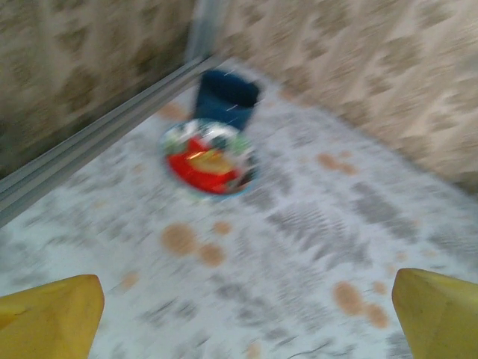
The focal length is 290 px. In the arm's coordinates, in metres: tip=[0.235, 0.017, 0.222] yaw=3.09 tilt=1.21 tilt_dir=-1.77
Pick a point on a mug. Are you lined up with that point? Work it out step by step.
Mug: at (226, 97)
Spot straight below the gripper: below the image
Gap right in the image ≈ 0.027 m
Gap up in the image ≈ 0.336 m
Image right, in the arm's axes = (cos(yaw), sin(yaw)) = (cos(3.09), sin(3.09)) = (-0.999, 0.052)
Image up, in the arm's axes = (-sin(yaw), cos(yaw)) = (-0.052, -0.999)
Move = gap right · image right + gap up · image up = 0.027 · (-0.999, 0.052) + 0.336 · (-0.052, -0.999) = (-0.044, -0.334) m
Goal = tip + move = (0.235, 0.017) + (-0.044, -0.334) = (0.191, -0.317) m
Length of the move = √((-0.044)² + (-0.334)²) = 0.337 m
Lined up (within 0.02 m)? 0.337 ≥ 0.02, so no
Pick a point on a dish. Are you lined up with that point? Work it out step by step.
Dish: at (211, 157)
Spot straight below the gripper: below the image
Gap right in the image ≈ 0.018 m
Gap up in the image ≈ 0.229 m
Image right, in the arm's axes = (cos(yaw), sin(yaw)) = (cos(3.09), sin(3.09)) = (-0.999, 0.052)
Image up, in the arm's axes = (-sin(yaw), cos(yaw)) = (-0.052, -0.999)
Move = gap right · image right + gap up · image up = 0.018 · (-0.999, 0.052) + 0.229 · (-0.052, -0.999) = (-0.030, -0.228) m
Goal = tip + move = (0.235, 0.017) + (-0.030, -0.228) = (0.205, -0.211) m
Length of the move = √((-0.030)² + (-0.228)²) = 0.230 m
Lined up (within 0.02 m)? 0.230 ≥ 0.02, so no
